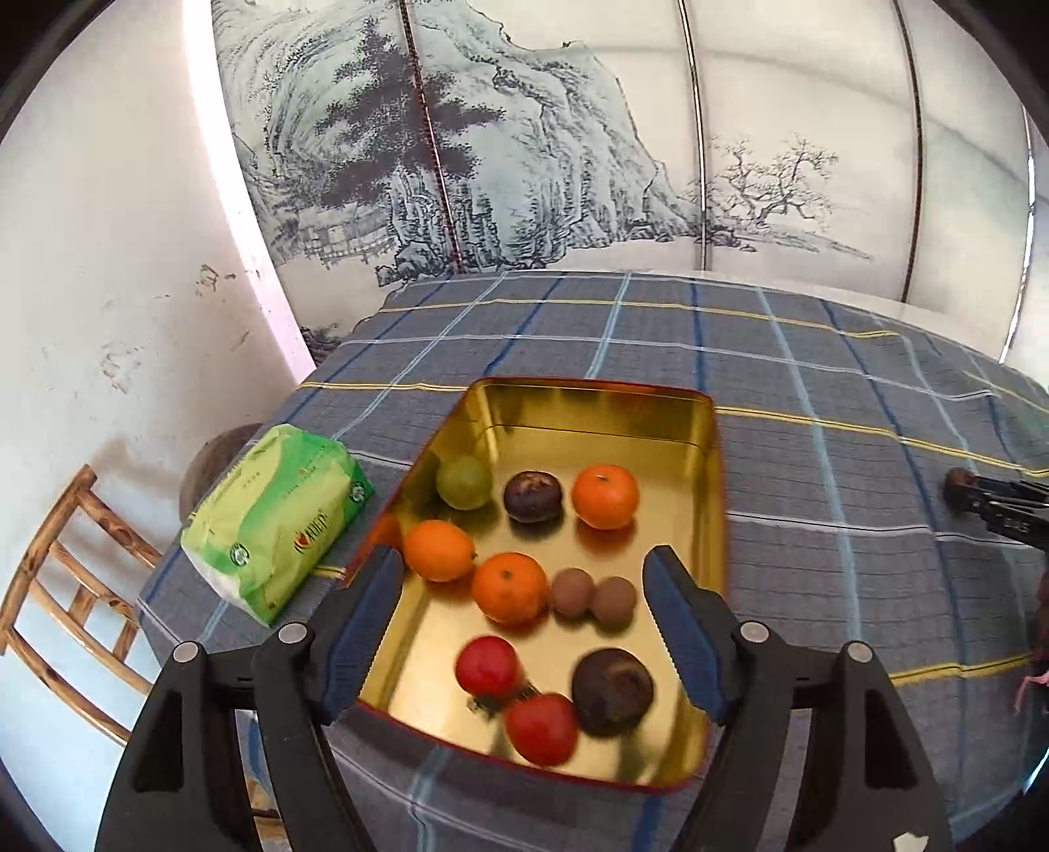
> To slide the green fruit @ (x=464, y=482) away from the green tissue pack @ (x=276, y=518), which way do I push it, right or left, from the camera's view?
right
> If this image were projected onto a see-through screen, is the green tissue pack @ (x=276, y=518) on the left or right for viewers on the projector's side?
left
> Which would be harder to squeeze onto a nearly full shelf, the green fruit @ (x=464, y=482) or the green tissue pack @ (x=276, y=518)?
the green tissue pack
